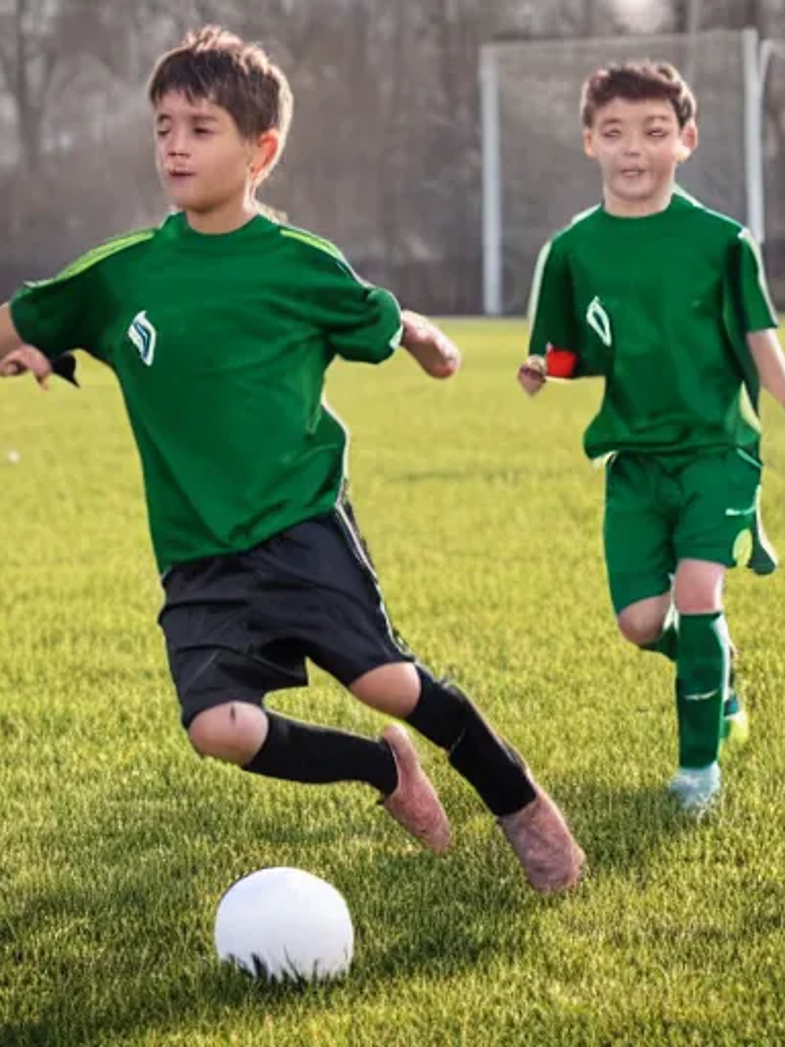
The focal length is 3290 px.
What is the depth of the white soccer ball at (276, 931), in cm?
550.5
